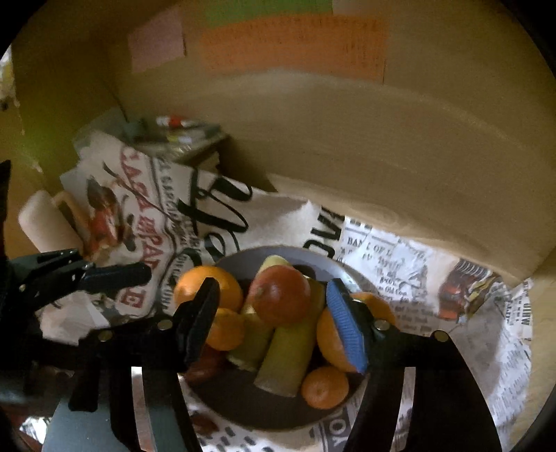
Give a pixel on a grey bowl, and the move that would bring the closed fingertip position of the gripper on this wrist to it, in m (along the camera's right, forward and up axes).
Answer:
(312, 259), offset (0.045, 0.106, 0.004)

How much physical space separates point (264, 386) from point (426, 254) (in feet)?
0.77

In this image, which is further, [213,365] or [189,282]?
[189,282]

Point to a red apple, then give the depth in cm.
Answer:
(279, 294), 15.0 cm

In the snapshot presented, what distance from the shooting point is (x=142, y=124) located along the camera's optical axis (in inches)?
12.43

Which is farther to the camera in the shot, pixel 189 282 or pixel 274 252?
pixel 274 252

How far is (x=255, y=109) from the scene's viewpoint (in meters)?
0.22

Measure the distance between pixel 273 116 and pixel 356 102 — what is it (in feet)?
0.31

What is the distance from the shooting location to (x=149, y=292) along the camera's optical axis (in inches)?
8.97

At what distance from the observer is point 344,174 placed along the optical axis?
8.86 inches

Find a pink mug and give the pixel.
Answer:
[45, 222]

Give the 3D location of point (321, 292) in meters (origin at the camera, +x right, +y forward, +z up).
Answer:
(0.046, 0.191, -0.059)

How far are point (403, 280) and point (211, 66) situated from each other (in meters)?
0.36

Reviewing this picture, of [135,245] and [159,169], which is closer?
[159,169]

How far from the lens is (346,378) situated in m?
0.13

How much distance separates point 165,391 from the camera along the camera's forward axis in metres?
0.04

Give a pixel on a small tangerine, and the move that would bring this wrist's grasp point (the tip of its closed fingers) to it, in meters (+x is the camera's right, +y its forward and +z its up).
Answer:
[325,387], offset (0.038, -0.004, -0.081)

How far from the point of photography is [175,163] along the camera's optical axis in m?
0.19

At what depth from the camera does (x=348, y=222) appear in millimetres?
260

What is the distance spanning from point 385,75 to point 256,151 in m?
0.18

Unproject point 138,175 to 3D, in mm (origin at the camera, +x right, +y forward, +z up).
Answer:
(-149, 202, 62)
